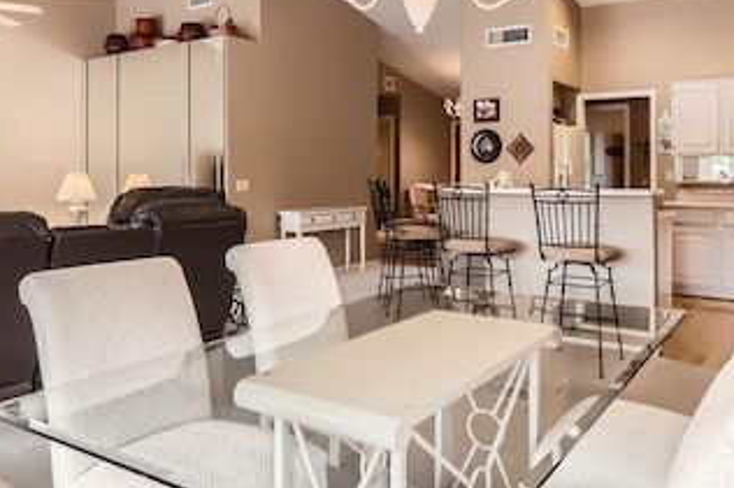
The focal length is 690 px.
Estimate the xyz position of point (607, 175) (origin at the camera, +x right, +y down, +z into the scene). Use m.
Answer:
(2.64, -0.77, 7.51)

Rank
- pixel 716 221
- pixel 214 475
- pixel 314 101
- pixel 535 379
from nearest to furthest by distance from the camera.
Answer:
pixel 214 475 < pixel 535 379 < pixel 716 221 < pixel 314 101

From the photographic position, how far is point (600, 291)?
550cm

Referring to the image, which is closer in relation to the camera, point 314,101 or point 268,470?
point 268,470

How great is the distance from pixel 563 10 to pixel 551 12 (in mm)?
444

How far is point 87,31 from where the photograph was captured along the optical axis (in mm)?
7651

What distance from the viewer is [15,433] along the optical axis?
3.42 m

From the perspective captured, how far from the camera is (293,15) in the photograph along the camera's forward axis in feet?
23.8

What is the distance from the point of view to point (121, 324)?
2.13 metres

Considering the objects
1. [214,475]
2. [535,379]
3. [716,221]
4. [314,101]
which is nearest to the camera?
[214,475]

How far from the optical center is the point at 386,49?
30.7 ft

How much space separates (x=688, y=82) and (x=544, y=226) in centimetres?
275

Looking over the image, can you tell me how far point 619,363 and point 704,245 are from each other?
4.84 m

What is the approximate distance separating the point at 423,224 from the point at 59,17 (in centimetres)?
461

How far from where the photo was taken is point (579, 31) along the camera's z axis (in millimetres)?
7489

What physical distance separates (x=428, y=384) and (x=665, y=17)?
658cm

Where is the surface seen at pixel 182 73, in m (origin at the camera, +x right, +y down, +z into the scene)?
(-1.88, -1.76, 6.97)

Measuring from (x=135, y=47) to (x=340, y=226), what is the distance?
293 cm

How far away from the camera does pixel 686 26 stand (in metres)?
6.92

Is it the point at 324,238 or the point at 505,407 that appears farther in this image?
the point at 324,238

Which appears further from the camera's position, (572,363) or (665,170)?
(665,170)

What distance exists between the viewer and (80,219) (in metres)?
7.54

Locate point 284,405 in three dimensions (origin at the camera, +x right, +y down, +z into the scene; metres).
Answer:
(-0.20, 0.39, 1.79)
